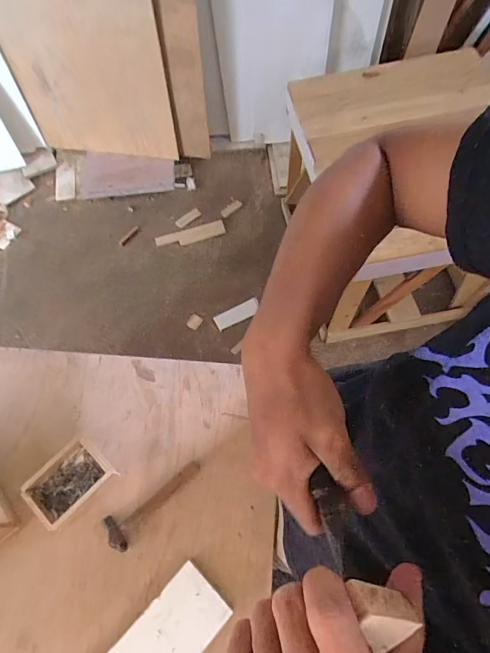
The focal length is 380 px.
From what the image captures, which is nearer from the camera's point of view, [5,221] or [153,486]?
[153,486]

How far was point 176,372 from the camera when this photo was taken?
2.373 ft

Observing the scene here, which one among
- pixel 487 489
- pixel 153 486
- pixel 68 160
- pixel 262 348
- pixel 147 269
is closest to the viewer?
pixel 487 489

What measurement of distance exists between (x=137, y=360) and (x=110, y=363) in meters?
0.057

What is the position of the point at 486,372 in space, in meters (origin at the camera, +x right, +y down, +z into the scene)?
(0.146, 0.028, 0.232)

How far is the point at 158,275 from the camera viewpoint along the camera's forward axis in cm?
176.2

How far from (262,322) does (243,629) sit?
0.656 feet

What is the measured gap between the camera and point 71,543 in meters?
0.600

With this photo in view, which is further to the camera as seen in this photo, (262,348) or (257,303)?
(257,303)

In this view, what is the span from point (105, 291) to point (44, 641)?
134.0cm

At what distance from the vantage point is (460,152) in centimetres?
27.9

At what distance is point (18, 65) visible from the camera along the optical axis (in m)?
1.834

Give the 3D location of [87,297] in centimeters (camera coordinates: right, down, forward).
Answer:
(-69.8, -12.7, 166.5)

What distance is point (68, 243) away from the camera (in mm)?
1736

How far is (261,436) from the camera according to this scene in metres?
0.270

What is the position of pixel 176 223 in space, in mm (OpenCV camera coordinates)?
(-342, -503, 1896)

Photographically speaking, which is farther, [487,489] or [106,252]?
[106,252]

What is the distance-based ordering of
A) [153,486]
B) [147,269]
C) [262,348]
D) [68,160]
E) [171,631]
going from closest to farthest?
[262,348] → [171,631] → [153,486] → [147,269] → [68,160]

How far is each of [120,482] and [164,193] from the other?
5.272 feet

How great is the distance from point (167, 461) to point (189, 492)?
7.5 cm

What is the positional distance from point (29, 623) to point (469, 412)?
0.707 m

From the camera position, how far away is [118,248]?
70.42 inches

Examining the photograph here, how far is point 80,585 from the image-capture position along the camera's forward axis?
577mm
